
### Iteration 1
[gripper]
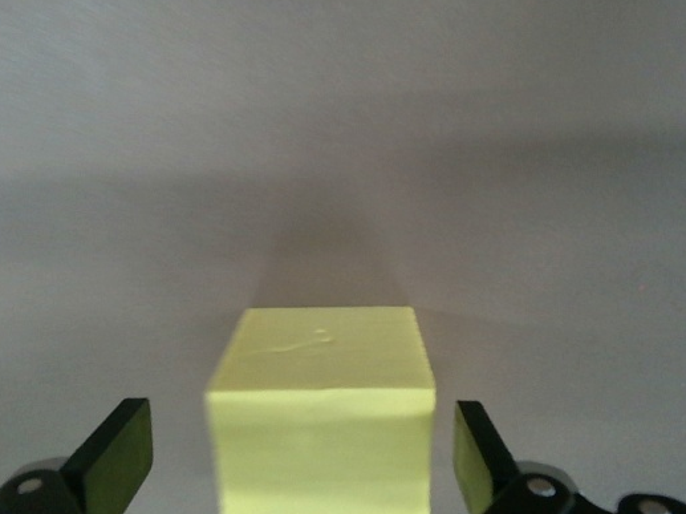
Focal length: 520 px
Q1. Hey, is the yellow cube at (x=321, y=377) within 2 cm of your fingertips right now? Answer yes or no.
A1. No


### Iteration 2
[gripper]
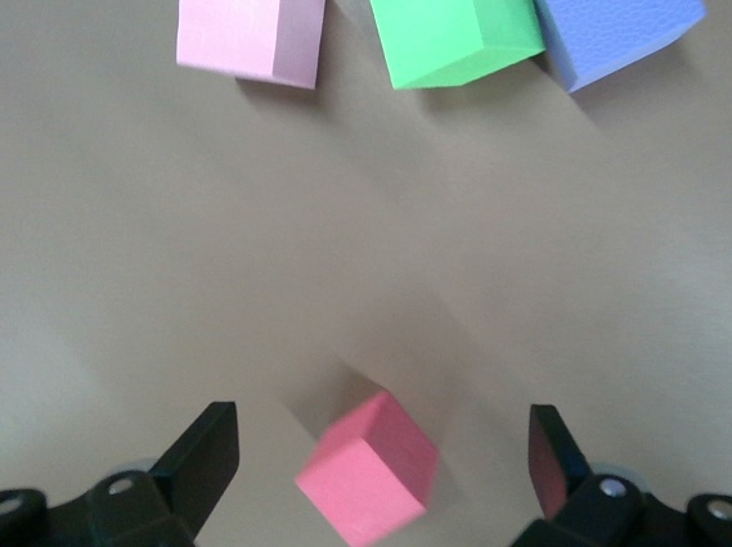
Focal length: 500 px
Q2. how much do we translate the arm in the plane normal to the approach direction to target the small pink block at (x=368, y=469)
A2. Left 1.8 cm; down 8.5 cm

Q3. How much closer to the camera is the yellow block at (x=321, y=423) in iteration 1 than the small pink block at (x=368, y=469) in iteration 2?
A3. 16.7 cm

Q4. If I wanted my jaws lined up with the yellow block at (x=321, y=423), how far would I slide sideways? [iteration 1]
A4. Right 0.7 cm

